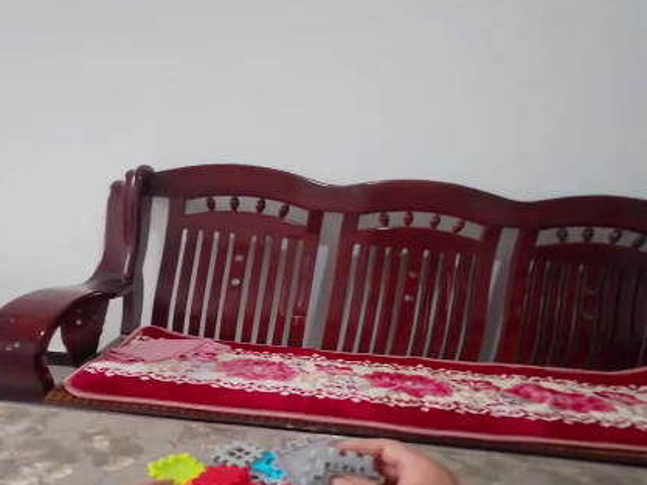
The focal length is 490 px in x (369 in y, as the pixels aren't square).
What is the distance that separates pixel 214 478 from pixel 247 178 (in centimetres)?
109.9

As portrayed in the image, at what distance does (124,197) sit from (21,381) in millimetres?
726

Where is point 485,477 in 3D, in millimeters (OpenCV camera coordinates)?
(195, 375, 557)

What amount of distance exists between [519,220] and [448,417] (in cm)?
82.9

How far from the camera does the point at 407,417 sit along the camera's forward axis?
35.28 inches

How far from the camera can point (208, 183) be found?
1387 mm

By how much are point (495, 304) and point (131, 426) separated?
117.6 cm

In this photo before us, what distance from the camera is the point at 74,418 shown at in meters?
0.567

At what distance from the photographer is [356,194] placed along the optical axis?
1432 mm

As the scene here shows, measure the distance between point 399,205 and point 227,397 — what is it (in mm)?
881

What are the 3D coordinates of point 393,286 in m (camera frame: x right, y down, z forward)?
(0.197, 0.173, 1.432)

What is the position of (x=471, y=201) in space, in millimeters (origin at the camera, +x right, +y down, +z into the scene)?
(413, -142, 1489)

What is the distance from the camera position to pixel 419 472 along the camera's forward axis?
324mm

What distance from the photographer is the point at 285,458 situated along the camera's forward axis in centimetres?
35.6

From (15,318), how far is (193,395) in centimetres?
39.0

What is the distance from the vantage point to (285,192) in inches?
55.28

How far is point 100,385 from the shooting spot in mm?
878

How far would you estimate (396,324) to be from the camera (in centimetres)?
141.0
